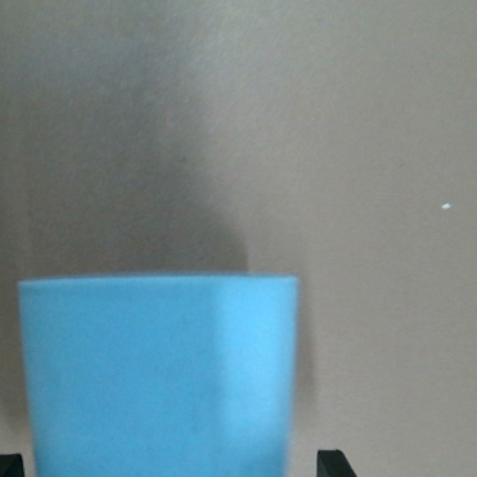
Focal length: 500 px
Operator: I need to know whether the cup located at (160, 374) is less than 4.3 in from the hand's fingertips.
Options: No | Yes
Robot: Yes
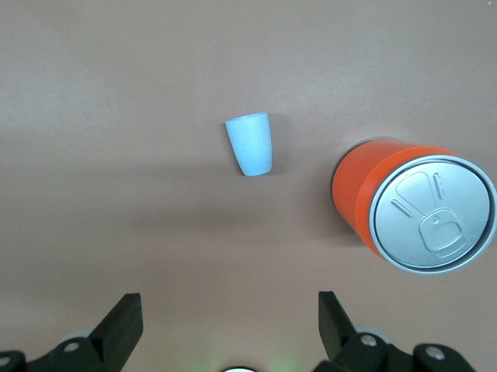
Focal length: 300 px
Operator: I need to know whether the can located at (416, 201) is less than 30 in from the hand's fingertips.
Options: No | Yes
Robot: Yes
